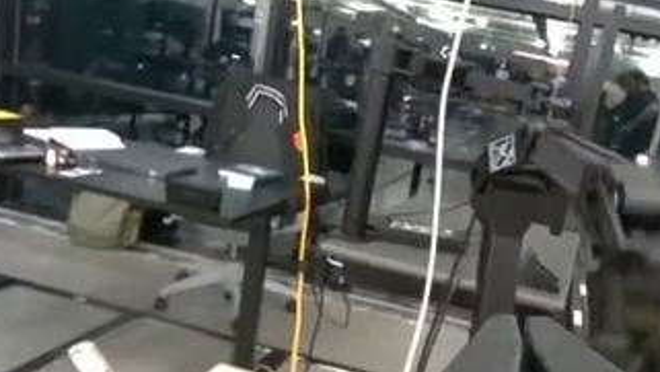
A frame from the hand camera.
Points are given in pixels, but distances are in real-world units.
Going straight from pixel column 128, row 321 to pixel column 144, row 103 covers 1.34 m.
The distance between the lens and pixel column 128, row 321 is 3.11 m.
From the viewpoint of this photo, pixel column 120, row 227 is 3.87 m away.
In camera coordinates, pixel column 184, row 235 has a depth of 3.92 m.
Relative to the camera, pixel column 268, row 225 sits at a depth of 2.45 m.
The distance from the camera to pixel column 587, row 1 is 3.29 m.
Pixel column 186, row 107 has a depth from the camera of 3.87 m.
